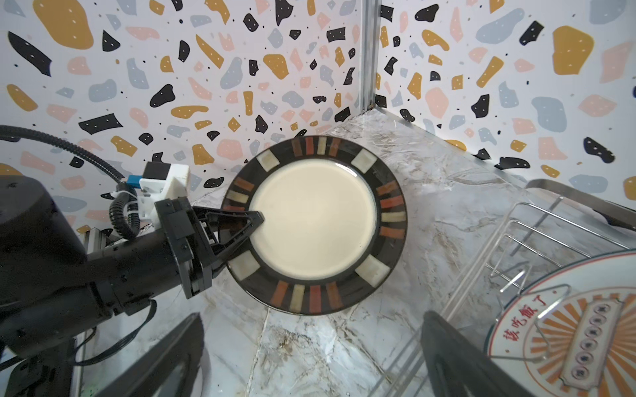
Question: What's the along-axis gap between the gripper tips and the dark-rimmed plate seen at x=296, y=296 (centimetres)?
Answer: 9.8 centimetres

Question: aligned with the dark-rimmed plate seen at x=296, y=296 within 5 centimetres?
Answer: No

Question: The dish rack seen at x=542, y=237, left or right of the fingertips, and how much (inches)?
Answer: Right by 13.6 inches

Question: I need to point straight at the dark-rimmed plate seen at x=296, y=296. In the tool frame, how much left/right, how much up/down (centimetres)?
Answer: Left by 1.4 centimetres; down by 10.0 centimetres

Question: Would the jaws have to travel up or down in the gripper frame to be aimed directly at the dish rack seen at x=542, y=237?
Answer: Down

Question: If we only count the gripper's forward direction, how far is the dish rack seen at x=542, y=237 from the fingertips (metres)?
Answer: 0.206 metres

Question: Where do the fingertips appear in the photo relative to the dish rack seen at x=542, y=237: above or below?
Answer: Below

